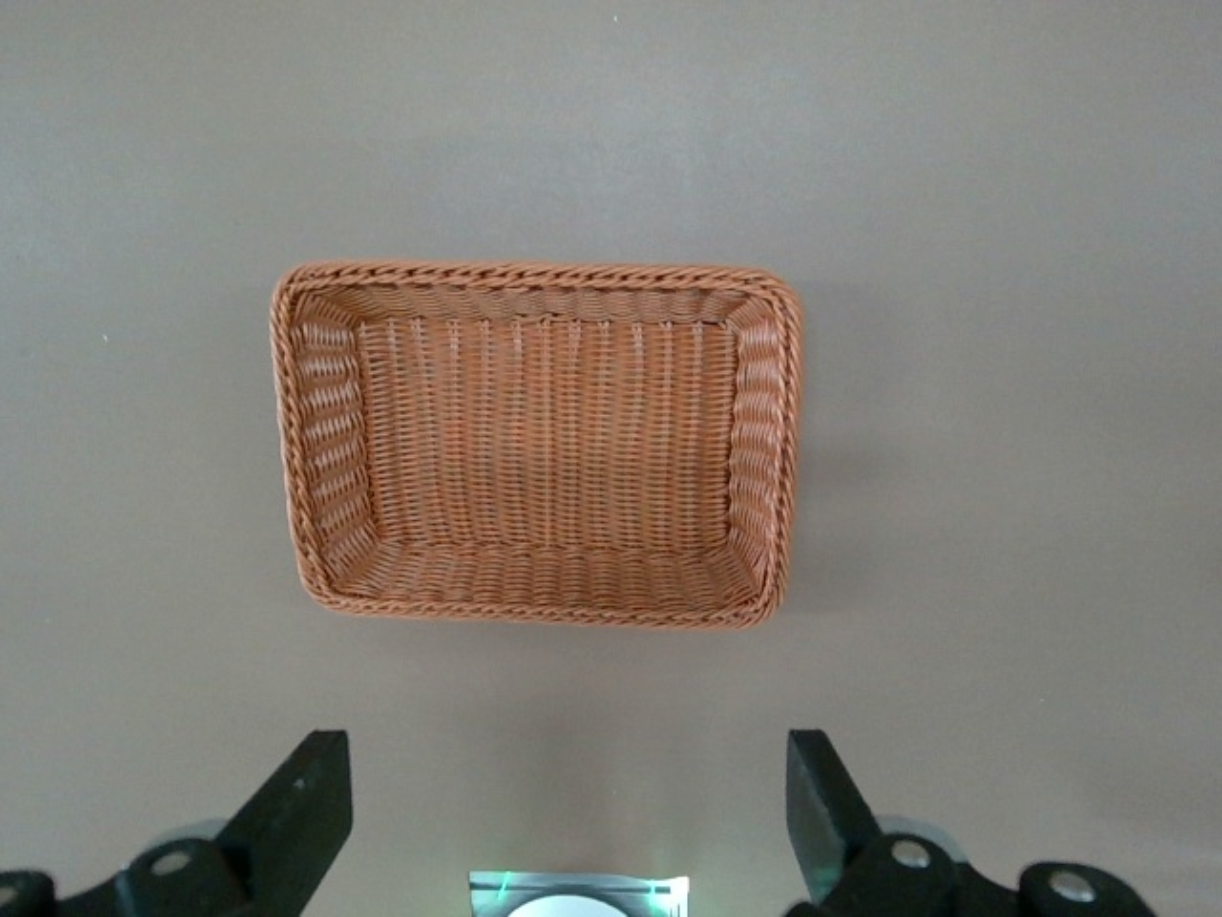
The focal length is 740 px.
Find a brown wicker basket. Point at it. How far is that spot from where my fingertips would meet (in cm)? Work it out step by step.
Where the fingertips would meet: pixel (570, 746), depth ≈ 16.4 cm
Brown wicker basket: pixel (537, 274), depth ≈ 47.0 cm
Ahead = object depth - fingertip depth = 47.0 - 16.4 = 30.6 cm
Right of the fingertips ≈ -4.0 cm
Down from the fingertips ≈ -18.5 cm
Straight-line distance = √(ahead² + right² + down²) = √(30.6² + (-4.0)² + (-18.5)²) = 36.0 cm
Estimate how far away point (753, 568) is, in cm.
53.2
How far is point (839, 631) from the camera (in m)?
0.583
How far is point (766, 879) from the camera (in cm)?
64.3
